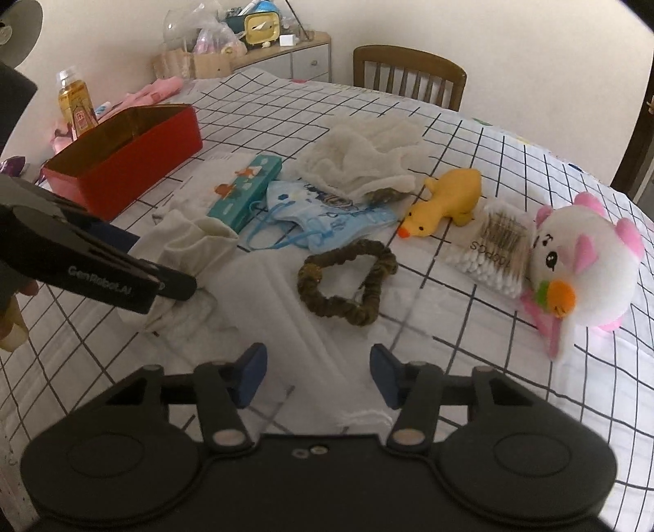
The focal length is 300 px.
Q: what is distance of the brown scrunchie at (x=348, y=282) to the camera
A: It's 21.4 cm away.
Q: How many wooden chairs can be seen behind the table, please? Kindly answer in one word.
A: One
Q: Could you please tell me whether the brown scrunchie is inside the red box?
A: No, the brown scrunchie is lying on the table outside the red box.
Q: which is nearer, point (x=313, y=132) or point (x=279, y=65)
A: Point (x=313, y=132) is closer.
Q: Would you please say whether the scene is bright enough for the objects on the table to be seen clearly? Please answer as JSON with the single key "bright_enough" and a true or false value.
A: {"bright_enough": true}
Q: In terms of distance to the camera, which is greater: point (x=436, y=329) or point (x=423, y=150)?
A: Point (x=423, y=150) lies farther out.
